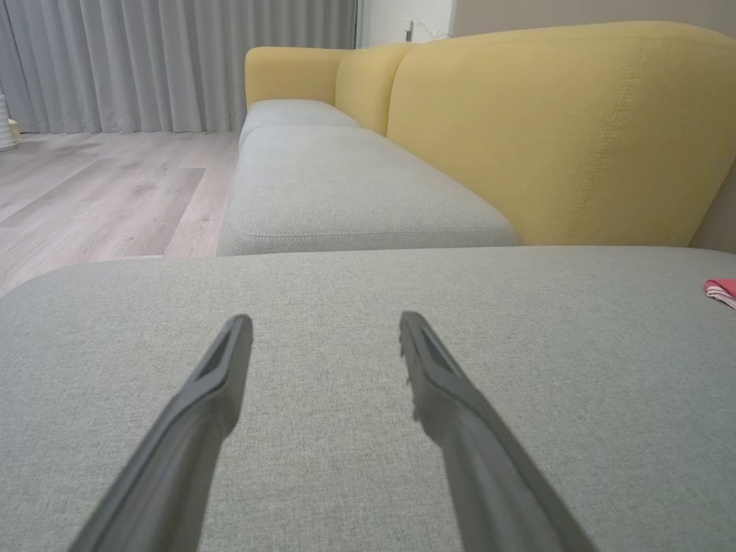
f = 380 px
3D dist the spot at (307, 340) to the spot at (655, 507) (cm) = 24.5
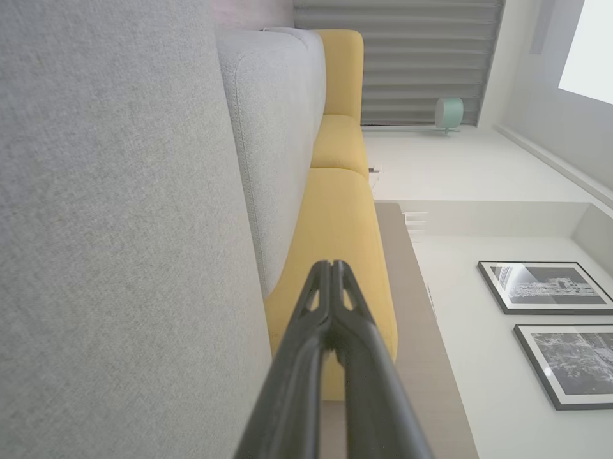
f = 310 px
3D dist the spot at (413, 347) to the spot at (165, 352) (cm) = 104.4
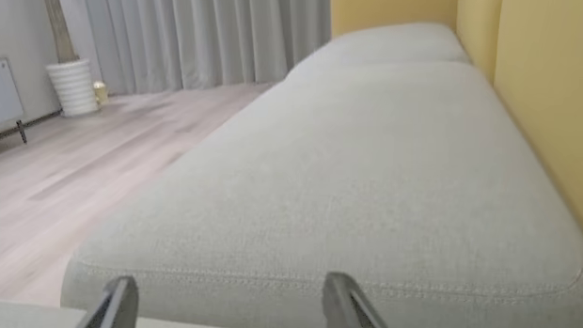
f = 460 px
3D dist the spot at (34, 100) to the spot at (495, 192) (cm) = 333.4
